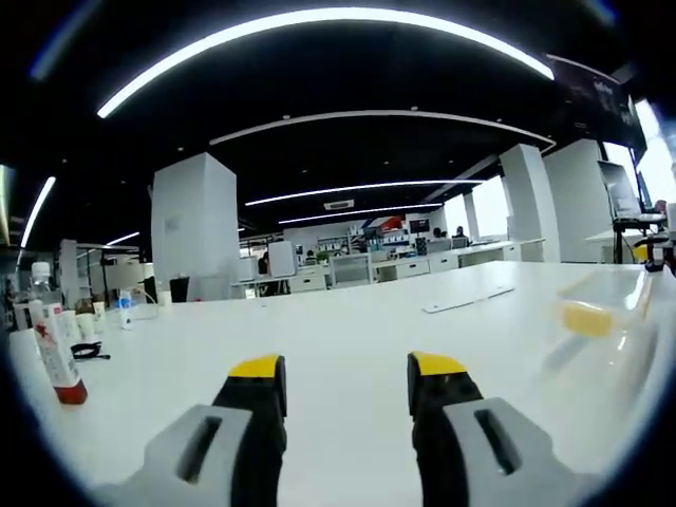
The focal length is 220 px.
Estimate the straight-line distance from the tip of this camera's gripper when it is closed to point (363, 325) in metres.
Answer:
0.38

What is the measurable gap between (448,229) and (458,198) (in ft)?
2.98

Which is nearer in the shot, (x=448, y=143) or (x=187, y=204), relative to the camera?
(x=187, y=204)

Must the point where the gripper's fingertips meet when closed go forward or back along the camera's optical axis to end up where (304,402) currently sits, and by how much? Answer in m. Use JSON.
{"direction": "forward", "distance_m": 0.086}

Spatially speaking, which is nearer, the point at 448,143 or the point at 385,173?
the point at 448,143

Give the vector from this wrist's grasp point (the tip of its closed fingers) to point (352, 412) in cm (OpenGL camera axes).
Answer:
(1.1, -11.4, -6.2)

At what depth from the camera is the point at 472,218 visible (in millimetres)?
4902

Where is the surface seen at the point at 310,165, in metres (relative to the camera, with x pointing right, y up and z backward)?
(-0.610, 1.583, -3.804)

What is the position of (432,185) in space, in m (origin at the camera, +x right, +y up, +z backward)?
(2.152, 1.624, -4.924)

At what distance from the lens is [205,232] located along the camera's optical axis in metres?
2.46

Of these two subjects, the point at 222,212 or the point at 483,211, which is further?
the point at 483,211

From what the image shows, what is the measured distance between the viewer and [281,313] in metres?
0.70

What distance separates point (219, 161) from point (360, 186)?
9.834 feet

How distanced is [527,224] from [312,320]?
14.680ft

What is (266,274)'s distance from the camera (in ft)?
9.26

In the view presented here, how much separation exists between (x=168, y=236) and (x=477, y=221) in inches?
258.13

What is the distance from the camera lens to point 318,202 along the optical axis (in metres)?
4.84

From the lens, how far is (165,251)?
242.6 centimetres

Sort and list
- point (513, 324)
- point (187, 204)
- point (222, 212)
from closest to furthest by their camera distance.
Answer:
1. point (513, 324)
2. point (187, 204)
3. point (222, 212)

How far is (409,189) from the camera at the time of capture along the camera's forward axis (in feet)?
16.45

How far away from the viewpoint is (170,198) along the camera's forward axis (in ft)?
8.05

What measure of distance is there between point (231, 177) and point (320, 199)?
6.783 ft

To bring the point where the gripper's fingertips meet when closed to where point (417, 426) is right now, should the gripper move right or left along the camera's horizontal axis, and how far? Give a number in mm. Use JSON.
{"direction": "right", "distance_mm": 31}

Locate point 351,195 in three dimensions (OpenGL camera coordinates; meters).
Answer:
(0.170, 1.269, -4.898)

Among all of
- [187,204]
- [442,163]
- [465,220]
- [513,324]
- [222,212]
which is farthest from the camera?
[465,220]

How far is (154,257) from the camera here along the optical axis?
95.35 inches

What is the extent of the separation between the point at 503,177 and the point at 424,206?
2225 millimetres
